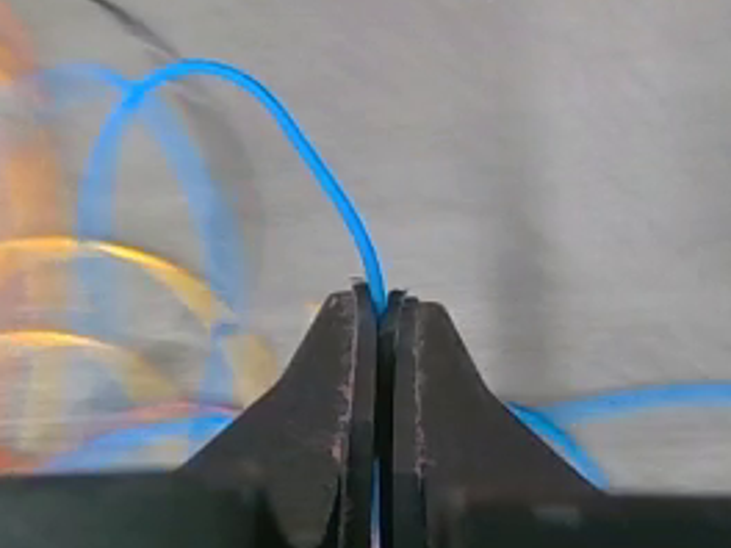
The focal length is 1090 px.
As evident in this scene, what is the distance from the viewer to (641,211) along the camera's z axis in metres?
0.23

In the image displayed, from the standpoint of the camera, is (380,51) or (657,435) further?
(380,51)

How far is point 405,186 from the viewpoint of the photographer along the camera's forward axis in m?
0.24

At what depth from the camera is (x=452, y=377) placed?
0.11 meters

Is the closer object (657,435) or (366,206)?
(657,435)

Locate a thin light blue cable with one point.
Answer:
[286,112]

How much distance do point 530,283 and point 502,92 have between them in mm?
42

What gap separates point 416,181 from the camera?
0.24 metres

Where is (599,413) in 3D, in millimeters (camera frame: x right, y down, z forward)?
(49, 29, 227)

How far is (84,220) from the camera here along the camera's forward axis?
0.874ft

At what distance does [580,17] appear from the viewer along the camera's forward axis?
0.23 m

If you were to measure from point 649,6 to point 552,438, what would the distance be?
94 mm

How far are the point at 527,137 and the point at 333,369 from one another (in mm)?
131

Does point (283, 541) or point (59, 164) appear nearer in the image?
point (283, 541)

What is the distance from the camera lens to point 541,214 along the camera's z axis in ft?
0.76

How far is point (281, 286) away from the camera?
250 mm

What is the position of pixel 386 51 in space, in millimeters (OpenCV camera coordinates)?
(5, -51, 243)
